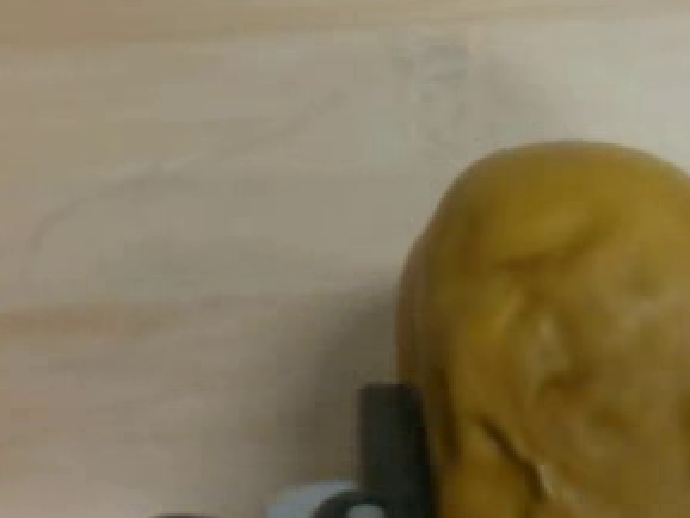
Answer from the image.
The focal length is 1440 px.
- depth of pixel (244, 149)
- It's roughly 9.9 in from the lens.
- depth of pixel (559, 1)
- It's roughly 10.2 in from the lens.
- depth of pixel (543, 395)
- It's roughly 6.0 in from the lens.
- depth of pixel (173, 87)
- It's roughly 10.0 in from the lens.
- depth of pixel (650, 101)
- It's roughly 10.0 in from the lens.
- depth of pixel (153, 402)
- It's roughly 9.6 in from the lens.
